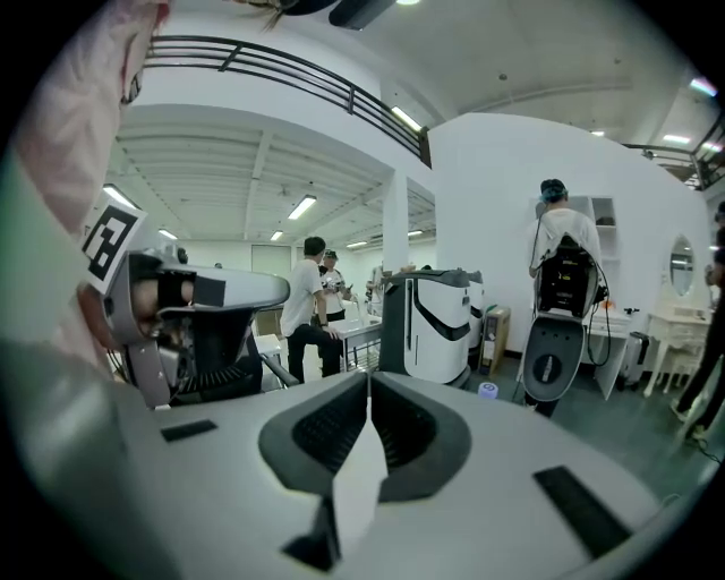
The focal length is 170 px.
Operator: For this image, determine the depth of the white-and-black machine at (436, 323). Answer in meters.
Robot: 1.10
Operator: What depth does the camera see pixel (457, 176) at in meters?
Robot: 2.06
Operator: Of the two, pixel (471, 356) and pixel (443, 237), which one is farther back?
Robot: pixel (443, 237)
